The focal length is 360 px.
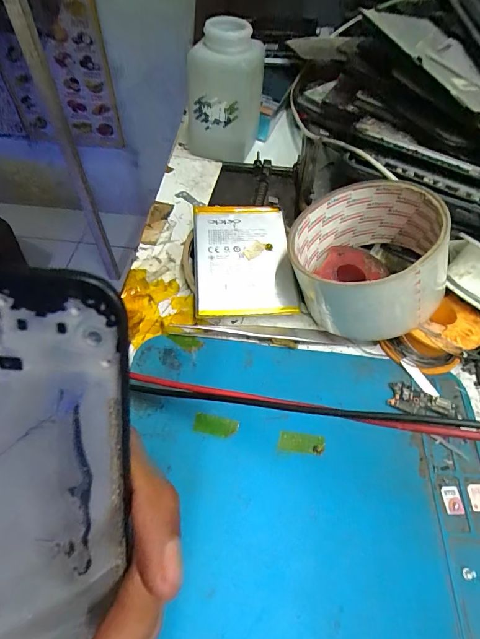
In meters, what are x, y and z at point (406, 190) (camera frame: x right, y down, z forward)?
(0.093, -0.073, 0.204)

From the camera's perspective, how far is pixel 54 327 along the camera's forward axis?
0.07 meters

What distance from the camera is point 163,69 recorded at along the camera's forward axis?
2.608 feet

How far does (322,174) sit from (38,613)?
0.31 meters

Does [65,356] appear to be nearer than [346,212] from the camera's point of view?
Yes

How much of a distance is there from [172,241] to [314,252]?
104 mm

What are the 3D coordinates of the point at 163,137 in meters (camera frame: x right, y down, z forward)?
(-0.240, -0.570, 1.140)

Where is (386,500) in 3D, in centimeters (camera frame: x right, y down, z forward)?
(7.3, 9.1, 18.2)

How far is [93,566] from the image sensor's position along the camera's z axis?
0.11 metres

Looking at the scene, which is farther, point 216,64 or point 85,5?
point 85,5

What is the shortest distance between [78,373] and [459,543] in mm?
192

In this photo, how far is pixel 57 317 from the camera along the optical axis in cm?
7.1

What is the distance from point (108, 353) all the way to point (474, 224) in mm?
252

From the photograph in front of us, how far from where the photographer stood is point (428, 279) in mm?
180

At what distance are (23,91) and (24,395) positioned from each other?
4.989 ft

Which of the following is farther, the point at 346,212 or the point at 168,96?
the point at 168,96

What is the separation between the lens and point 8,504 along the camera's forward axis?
9.2 centimetres

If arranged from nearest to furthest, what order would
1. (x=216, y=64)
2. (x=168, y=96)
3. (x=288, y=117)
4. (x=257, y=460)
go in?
1. (x=257, y=460)
2. (x=216, y=64)
3. (x=288, y=117)
4. (x=168, y=96)

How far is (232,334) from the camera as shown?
22.2cm

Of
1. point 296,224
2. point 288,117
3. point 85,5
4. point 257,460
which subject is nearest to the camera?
point 257,460

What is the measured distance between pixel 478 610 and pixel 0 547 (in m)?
0.19

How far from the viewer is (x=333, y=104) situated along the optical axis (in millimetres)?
321

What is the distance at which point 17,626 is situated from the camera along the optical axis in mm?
116
